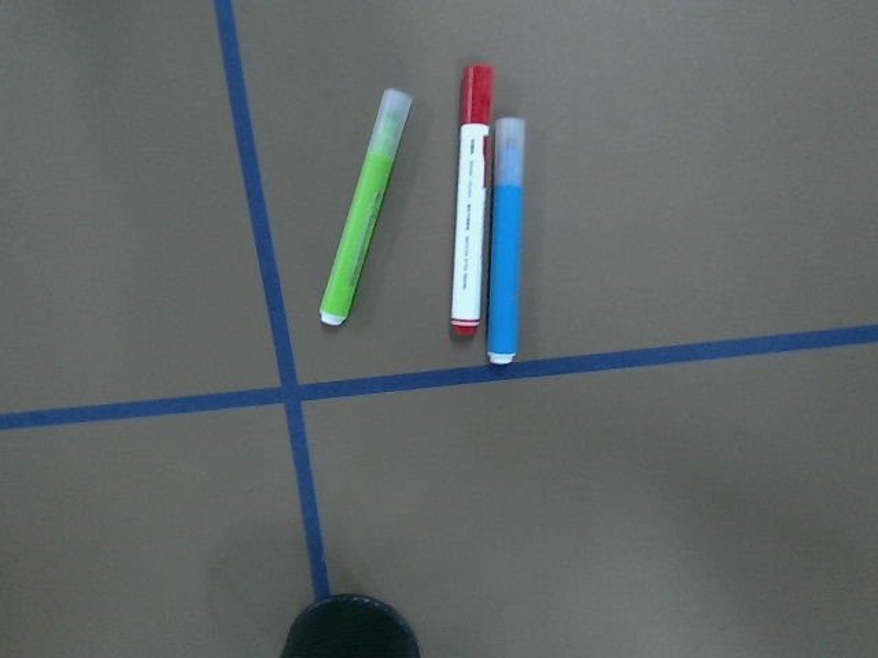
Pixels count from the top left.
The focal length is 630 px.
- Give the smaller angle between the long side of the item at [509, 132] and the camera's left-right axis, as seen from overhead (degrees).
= 88
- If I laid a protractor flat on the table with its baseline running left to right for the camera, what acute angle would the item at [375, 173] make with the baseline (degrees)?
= 73
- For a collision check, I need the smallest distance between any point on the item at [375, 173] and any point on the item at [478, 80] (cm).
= 2.9
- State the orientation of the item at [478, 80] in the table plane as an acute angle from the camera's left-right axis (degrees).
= 87
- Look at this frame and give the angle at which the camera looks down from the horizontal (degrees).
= 83
